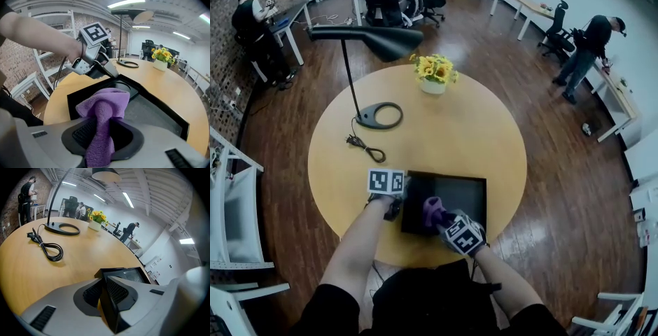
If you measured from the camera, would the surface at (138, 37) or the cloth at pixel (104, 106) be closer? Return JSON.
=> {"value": "cloth at pixel (104, 106)"}
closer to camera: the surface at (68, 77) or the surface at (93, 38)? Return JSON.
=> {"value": "surface at (93, 38)"}
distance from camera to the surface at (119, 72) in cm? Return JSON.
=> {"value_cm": 35.5}
